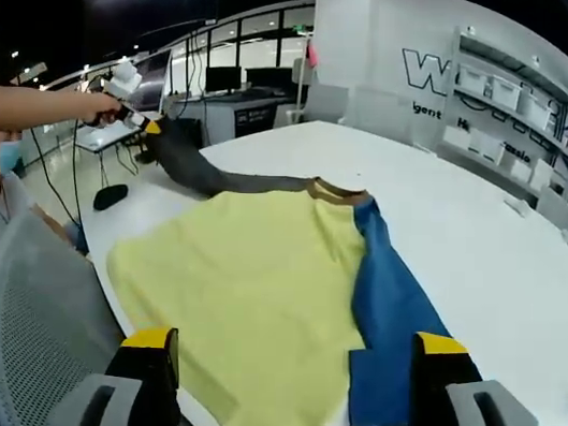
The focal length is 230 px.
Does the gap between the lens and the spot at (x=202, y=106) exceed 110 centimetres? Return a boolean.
True
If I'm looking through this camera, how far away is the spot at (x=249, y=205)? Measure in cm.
I'd estimate 40.8 centimetres.
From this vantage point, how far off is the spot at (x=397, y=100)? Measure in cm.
133.2 centimetres or so.
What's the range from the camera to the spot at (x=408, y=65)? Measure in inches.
The spot at (x=408, y=65) sits about 74.8 inches away.
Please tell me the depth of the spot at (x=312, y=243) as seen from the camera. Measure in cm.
It's about 33.5 centimetres away.
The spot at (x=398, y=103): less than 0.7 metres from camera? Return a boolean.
False
